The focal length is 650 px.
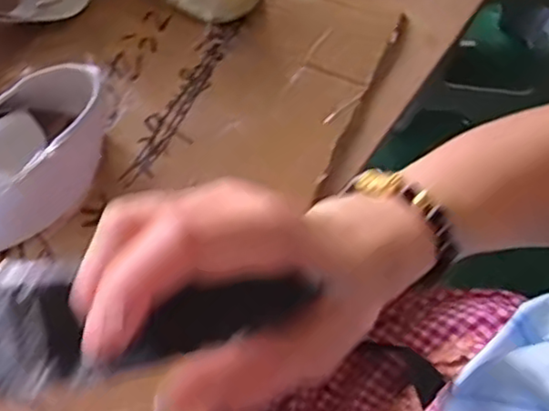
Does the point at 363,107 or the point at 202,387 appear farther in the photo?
the point at 363,107

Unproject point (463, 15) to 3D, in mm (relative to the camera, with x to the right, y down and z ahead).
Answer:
(165, -172, 612)

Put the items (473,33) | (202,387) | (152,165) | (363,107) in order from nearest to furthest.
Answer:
(202,387)
(152,165)
(363,107)
(473,33)

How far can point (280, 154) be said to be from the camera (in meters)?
0.488

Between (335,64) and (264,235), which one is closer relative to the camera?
(264,235)

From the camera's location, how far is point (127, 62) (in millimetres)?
526

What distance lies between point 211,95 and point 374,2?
0.624 feet

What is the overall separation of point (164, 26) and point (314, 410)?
1.117 feet

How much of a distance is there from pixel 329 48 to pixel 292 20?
0.141 ft

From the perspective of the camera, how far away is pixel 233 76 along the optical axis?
0.521 metres

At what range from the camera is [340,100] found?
1.728 ft

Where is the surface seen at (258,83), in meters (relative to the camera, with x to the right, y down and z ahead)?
(-0.014, -0.098, 0.518)

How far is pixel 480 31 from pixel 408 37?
1165 mm

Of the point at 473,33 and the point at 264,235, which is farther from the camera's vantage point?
the point at 473,33

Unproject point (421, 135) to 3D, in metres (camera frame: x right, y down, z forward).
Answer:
(0.300, -0.153, 1.456)

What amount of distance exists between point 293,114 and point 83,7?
20.9cm

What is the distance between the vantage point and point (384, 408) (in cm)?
49.4

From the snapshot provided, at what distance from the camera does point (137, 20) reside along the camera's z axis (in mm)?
548

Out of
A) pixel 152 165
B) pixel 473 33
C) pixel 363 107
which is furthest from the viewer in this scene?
pixel 473 33

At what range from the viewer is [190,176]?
0.467 m

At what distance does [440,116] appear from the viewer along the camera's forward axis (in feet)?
4.687

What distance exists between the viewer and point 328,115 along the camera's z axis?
1.706 ft

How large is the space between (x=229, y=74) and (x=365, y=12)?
0.150 metres
